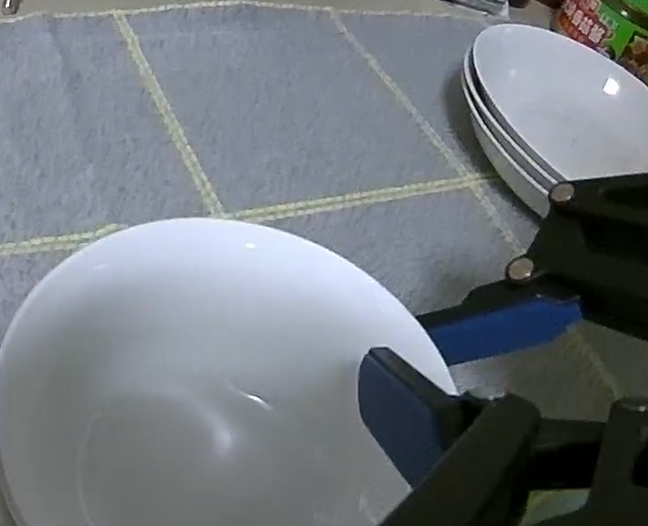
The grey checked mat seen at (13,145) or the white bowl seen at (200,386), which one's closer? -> the white bowl
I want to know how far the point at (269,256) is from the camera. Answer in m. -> 0.176 m
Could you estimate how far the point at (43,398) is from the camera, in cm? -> 13.6 cm
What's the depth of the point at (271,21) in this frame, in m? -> 0.408 m
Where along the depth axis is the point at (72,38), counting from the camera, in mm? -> 332 mm
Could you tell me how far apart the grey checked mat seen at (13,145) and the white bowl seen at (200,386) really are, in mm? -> 160 mm
